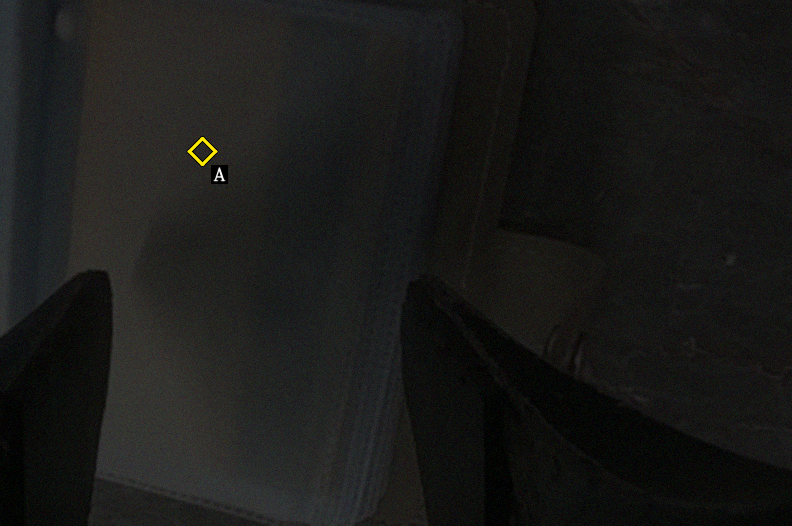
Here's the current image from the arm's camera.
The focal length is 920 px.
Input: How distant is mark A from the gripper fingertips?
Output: 1.1 inches
